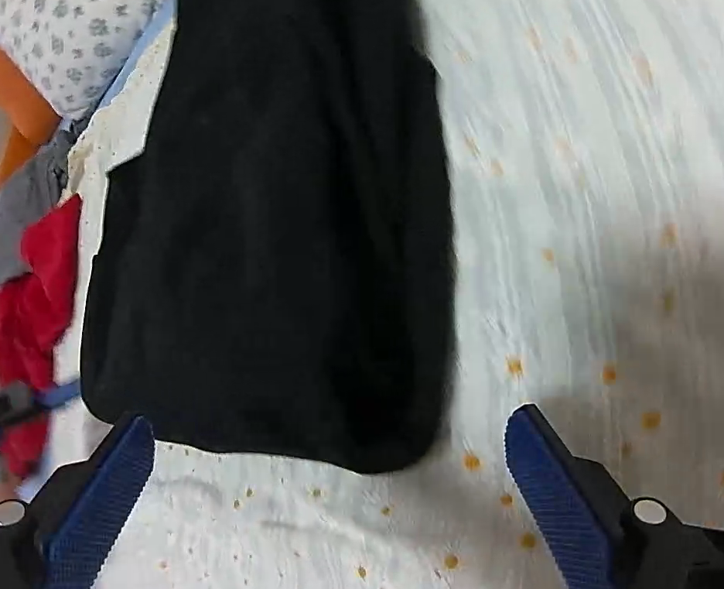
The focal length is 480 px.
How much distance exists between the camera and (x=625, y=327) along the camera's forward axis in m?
0.122

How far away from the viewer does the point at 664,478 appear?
0.106 m

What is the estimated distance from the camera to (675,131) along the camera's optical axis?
0.116 m

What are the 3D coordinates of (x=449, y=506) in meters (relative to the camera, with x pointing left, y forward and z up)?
(-0.031, 0.151, -0.072)

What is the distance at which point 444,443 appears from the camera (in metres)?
0.158

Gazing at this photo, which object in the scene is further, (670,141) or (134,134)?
(134,134)

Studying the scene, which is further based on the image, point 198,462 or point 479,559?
point 198,462

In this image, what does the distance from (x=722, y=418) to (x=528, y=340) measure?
0.217 ft

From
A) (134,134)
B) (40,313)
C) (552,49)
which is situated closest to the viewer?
(552,49)

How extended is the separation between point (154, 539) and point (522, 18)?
0.382 metres

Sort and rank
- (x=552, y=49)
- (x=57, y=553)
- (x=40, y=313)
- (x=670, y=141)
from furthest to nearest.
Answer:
(x=40, y=313) → (x=552, y=49) → (x=670, y=141) → (x=57, y=553)

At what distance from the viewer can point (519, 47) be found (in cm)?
15.9

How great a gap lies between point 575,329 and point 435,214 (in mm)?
66

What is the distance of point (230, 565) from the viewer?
0.229 meters

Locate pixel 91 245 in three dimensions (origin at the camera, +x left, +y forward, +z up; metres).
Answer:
(0.347, 0.546, 0.062)

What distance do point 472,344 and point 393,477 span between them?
0.059 m

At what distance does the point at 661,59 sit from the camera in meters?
0.119

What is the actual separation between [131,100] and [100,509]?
24.14 inches

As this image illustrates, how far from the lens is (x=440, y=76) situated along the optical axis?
18.4cm

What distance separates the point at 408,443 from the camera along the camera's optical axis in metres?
0.159

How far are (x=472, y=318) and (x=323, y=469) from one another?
0.092 metres

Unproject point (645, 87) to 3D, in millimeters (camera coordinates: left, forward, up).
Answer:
(-92, 123, 65)

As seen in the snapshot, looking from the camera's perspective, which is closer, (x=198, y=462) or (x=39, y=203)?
(x=198, y=462)
